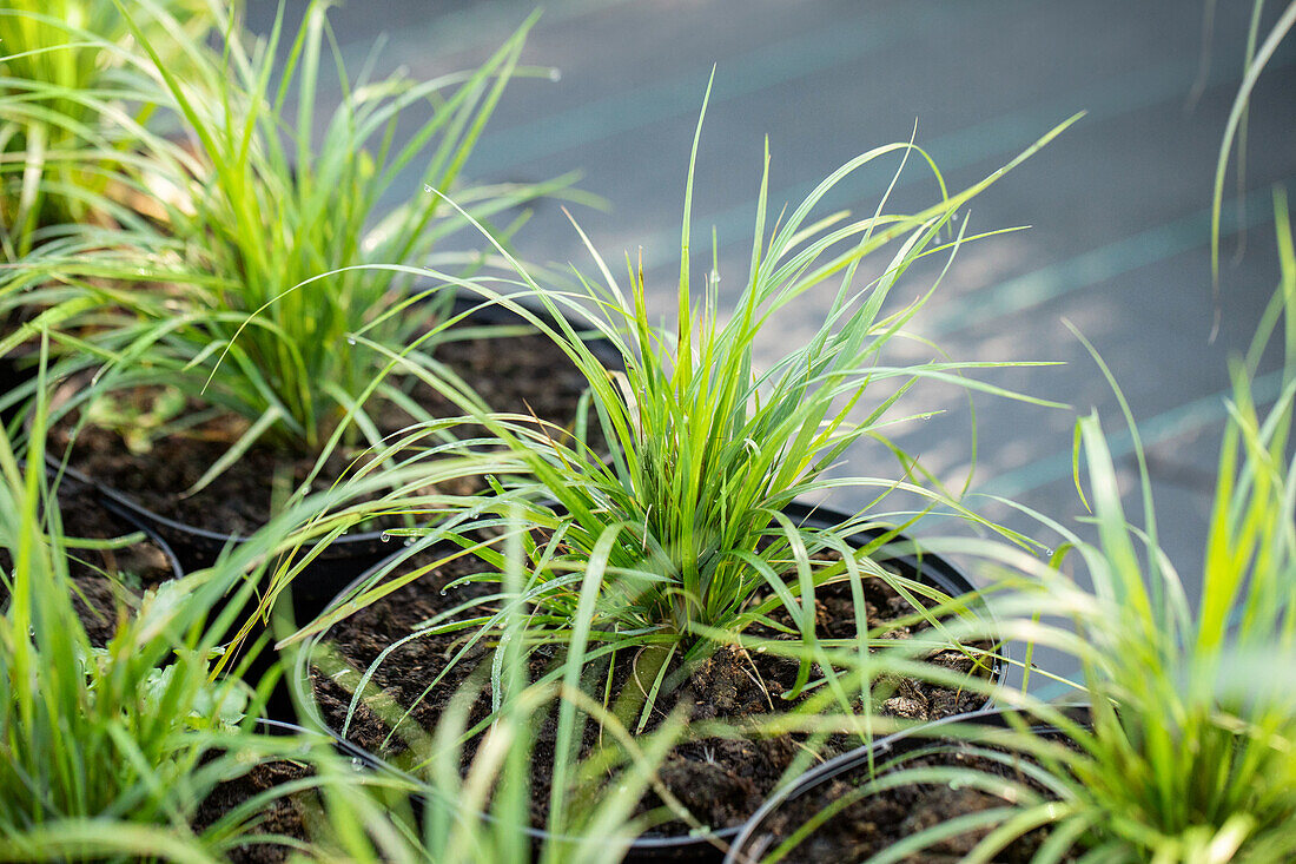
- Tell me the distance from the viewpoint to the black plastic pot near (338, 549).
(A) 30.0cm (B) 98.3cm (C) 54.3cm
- C
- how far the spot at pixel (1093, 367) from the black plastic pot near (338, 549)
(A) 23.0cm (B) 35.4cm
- B
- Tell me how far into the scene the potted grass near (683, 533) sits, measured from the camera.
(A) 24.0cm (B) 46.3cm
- B
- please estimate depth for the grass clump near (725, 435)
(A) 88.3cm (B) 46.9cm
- B
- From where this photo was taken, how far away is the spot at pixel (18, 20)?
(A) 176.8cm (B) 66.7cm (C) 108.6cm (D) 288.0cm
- B
